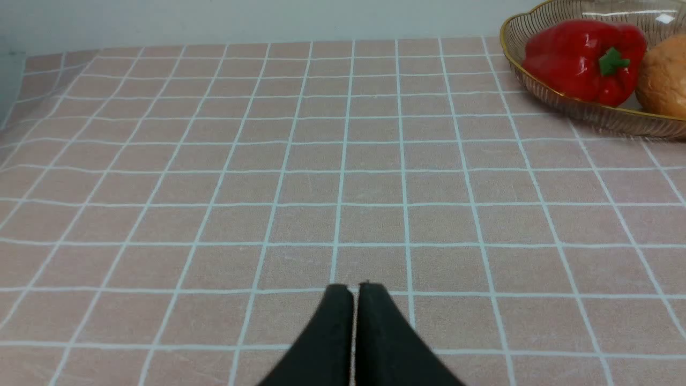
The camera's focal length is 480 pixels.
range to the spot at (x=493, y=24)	55 cm
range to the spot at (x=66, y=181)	38 cm
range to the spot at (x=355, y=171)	38 cm
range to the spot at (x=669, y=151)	38 cm
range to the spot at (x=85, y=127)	44 cm
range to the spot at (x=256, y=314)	28 cm
